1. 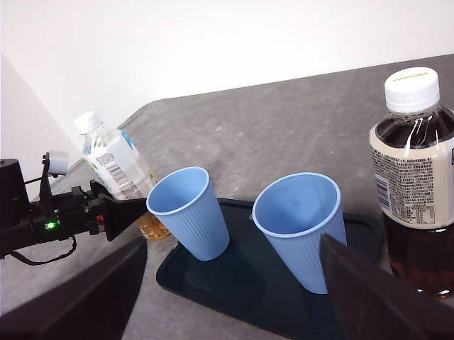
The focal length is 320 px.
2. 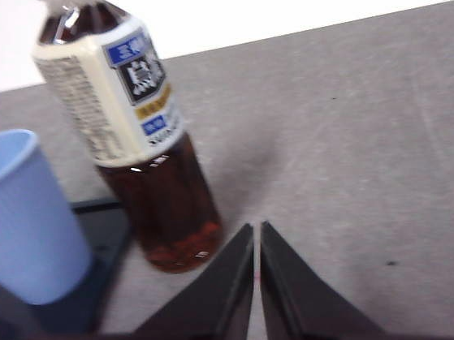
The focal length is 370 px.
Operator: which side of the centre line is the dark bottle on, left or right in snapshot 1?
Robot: right
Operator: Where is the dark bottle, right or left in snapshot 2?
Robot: left
